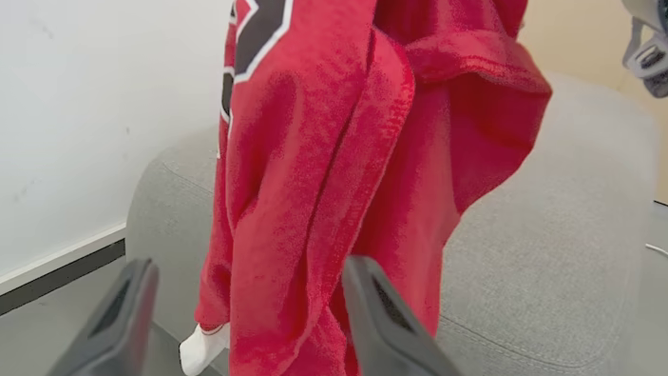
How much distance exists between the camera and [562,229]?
0.518 metres

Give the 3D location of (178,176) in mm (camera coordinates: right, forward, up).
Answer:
(-182, 527, 15)

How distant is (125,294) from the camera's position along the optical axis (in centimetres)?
8.6

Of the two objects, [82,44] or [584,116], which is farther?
[584,116]

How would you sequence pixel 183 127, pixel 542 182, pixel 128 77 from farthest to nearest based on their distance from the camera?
pixel 183 127 → pixel 128 77 → pixel 542 182

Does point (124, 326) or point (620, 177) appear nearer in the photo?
point (124, 326)

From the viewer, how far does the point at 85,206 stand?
0.738 meters

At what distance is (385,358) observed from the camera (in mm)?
83

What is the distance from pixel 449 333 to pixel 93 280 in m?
0.641

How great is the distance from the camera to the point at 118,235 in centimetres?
81.5

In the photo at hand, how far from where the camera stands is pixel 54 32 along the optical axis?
59.4 cm

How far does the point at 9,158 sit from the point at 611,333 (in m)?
0.735

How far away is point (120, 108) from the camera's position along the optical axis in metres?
0.736

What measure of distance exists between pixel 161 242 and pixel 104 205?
31.7cm

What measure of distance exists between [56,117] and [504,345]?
64.4cm

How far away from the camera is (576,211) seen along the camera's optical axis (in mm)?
557

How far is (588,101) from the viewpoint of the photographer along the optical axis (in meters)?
1.008

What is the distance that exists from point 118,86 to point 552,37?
4.429ft

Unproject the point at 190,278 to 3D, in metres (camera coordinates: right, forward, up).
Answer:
(-0.163, 0.507, -0.103)

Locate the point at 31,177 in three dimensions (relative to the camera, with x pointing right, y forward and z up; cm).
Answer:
(-45.3, 63.1, 2.0)

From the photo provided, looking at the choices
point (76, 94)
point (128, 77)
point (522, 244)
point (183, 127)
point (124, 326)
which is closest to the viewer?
point (124, 326)

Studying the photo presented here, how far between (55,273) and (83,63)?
0.360m
